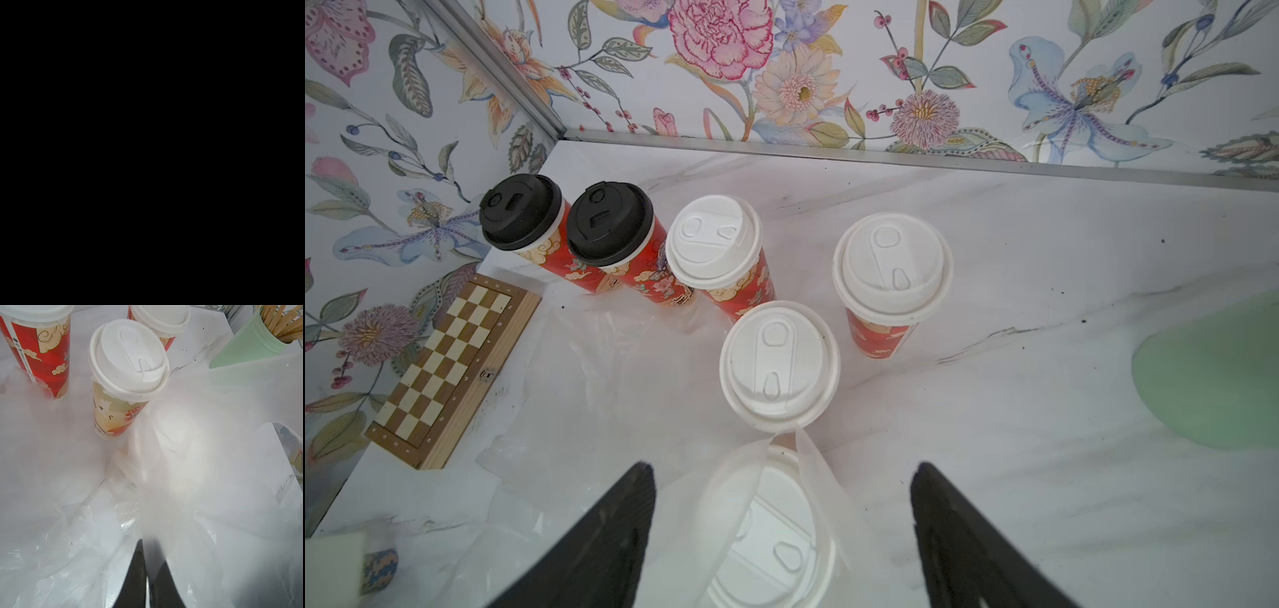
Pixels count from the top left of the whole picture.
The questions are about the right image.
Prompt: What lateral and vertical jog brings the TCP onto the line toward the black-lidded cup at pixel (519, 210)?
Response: Move the gripper 270 mm to the left and 1 mm up.

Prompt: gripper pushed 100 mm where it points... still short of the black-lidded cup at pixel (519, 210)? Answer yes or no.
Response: yes

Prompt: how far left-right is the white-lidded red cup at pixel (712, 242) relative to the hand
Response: For the white-lidded red cup at pixel (712, 242): 60 mm to the left.

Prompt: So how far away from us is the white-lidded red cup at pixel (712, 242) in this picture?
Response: 289 mm or so.

